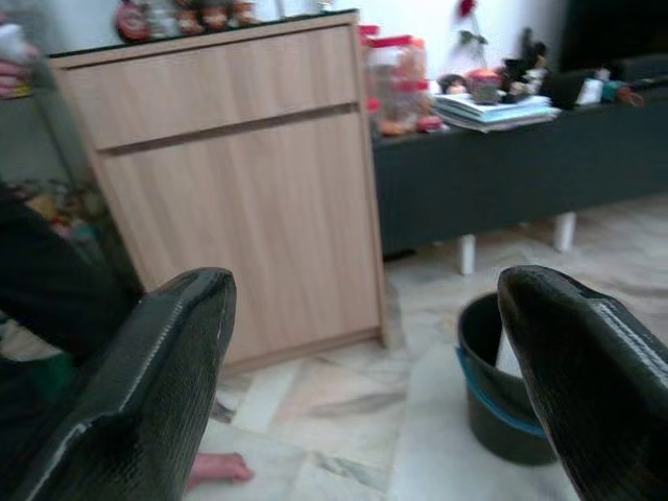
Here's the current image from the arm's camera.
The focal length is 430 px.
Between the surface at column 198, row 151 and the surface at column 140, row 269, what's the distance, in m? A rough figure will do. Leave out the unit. 0.31
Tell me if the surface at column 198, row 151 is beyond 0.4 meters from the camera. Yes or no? yes
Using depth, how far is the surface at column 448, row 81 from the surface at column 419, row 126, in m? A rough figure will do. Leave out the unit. 0.36
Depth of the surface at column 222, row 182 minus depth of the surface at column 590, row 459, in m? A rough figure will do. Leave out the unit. 0.85
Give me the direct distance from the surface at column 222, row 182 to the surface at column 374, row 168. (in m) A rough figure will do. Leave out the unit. 0.43
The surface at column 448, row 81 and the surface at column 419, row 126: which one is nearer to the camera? surface at column 419, row 126
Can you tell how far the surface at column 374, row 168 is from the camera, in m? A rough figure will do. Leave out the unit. 1.16
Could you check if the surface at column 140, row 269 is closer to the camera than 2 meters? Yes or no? yes
